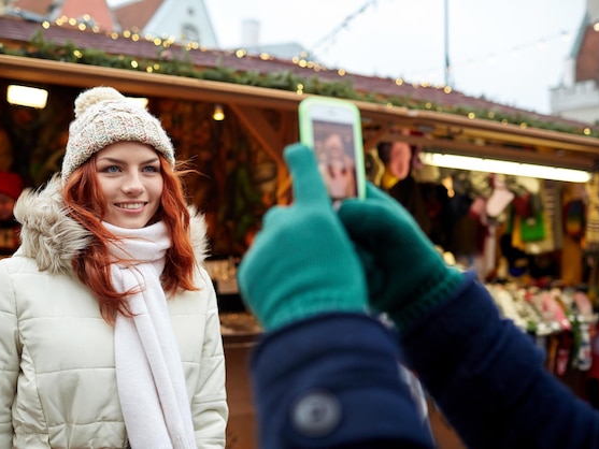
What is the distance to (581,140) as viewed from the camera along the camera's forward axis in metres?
5.77

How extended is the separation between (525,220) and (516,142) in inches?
40.1

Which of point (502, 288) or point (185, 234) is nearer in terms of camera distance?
point (185, 234)

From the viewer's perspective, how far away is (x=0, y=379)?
1.64 meters

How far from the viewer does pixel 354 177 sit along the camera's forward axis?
83 centimetres

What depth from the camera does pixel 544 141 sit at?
18.6 feet

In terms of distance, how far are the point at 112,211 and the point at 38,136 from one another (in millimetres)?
3588

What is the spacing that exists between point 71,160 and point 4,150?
11.5 feet

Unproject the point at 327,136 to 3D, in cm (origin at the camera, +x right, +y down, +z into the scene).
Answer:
(4, -11, 85)

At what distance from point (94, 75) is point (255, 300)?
348 centimetres

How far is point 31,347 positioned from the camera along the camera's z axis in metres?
1.65

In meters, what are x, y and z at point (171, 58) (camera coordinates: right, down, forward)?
(-0.91, -1.18, 4.60)

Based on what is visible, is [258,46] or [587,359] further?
[258,46]

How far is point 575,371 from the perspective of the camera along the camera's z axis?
6417mm

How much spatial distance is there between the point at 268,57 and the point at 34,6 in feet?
68.1

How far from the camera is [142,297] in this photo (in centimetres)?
183

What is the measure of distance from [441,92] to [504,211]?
1562 mm

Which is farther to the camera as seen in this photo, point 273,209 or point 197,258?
point 197,258

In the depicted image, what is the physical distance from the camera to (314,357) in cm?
59

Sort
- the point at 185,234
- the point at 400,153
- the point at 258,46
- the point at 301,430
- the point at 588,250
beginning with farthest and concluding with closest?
the point at 258,46 → the point at 588,250 → the point at 400,153 → the point at 185,234 → the point at 301,430

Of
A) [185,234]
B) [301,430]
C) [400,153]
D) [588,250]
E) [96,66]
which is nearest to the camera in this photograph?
[301,430]

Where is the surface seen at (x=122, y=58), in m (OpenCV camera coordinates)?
(-1.12, -1.05, 4.07)

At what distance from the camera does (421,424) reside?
0.60m
